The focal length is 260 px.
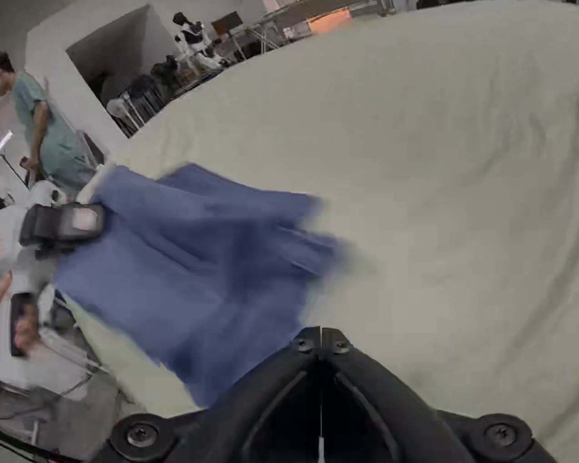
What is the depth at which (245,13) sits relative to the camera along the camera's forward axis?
15.010ft

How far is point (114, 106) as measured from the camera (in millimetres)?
3301

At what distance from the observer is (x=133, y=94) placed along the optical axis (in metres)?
3.590

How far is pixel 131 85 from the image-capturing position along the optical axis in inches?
143.07

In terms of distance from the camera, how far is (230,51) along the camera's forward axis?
4.656 meters

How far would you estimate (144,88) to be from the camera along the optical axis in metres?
3.755

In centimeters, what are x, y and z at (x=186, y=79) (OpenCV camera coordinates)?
(-208.7, -287.7, 422.6)

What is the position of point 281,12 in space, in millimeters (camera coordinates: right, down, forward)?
(-97, -1416, 1290)

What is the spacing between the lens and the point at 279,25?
143.7 cm

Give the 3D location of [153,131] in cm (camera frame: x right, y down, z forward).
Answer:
(-50.5, -35.4, 82.3)

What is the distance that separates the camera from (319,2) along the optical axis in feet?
3.733

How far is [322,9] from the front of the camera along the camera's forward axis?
1197mm
